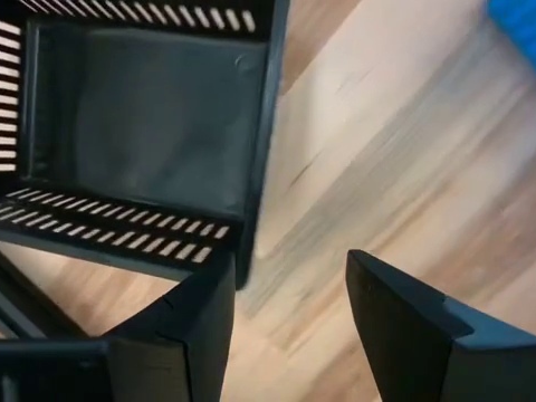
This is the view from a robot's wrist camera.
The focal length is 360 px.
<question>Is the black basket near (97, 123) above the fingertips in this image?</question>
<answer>yes</answer>
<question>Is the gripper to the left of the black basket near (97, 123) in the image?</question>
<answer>no</answer>
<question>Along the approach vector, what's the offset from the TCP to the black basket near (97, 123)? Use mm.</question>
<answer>95 mm</answer>
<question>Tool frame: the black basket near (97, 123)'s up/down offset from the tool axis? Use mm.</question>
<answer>up 31 mm</answer>
